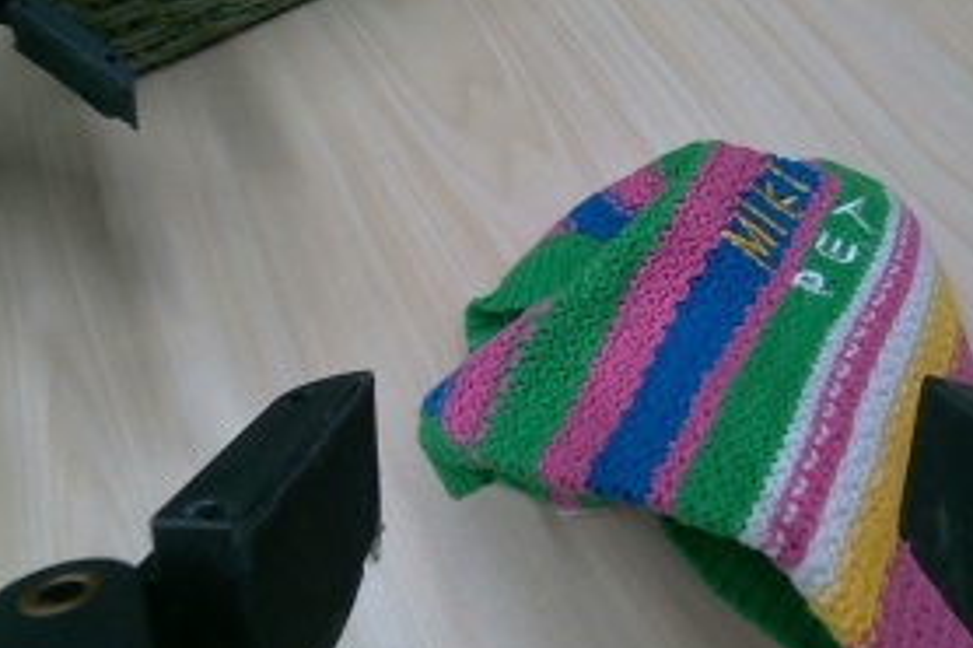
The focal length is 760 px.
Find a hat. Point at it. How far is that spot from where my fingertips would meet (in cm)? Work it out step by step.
Where the fingertips would meet: pixel (625, 419), depth ≈ 11.2 cm
Hat: pixel (712, 334), depth ≈ 16.5 cm
Ahead = object depth - fingertip depth = 16.5 - 11.2 = 5.3 cm
Right of the fingertips ≈ 2.3 cm
Down from the fingertips ≈ -1.4 cm
Straight-line distance = sqrt(ahead^2 + right^2 + down^2) = sqrt(5.3^2 + 2.3^2 + (-1.4)^2) = 5.9 cm
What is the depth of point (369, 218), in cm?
27.5
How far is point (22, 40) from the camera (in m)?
0.230
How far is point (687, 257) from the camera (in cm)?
17.4
